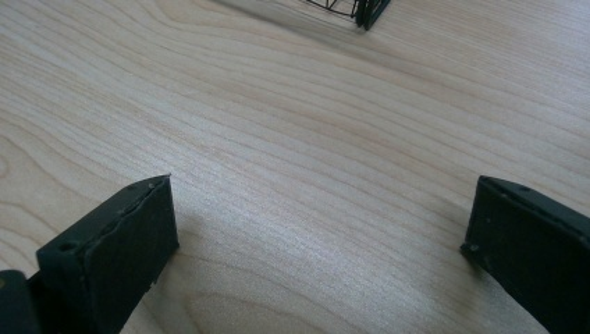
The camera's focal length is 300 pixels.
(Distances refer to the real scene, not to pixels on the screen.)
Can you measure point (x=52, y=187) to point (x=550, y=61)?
~21.6 centimeters
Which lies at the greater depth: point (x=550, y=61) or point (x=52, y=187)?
point (x=550, y=61)
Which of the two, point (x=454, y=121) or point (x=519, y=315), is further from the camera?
point (x=454, y=121)
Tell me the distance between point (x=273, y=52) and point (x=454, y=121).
~8.4 centimeters
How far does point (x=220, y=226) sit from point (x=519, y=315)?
~9.2 centimeters
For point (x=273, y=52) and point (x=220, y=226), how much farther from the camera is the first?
~3.6 centimeters
